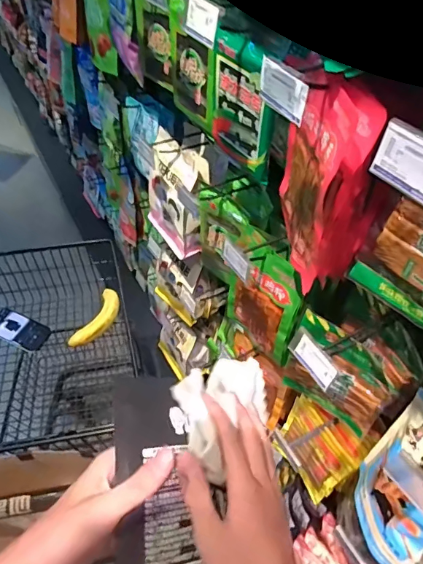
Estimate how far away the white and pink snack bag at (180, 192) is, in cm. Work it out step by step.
Edges: (192, 148), (179, 259)
True size ≈ 26.0 cm
Apparent size = sqrt((192 - 179)^2 + (259 - 148)^2) = 112 px
Focal length ≈ 420 px
Distance = focal length * true size / apparent size = 420 * 26.0 / 112 = 97.5 cm
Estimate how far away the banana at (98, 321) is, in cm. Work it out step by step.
Edges: (114, 290), (73, 347)
True size ≈ 17.8 cm
Apparent size = sqrt((114 - 73)^2 + (347 - 290)^2) = 70 px
Distance = focal length * true size / apparent size = 420 * 17.8 / 70 = 106.8 cm
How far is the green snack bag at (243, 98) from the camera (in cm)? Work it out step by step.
Edges: (219, 29), (264, 183)
True size ≈ 23.6 cm
Apparent size = sqrt((264 - 219)^2 + (183 - 29)^2) = 160 px
Distance = focal length * true size / apparent size = 420 * 23.6 / 160 = 62.0 cm
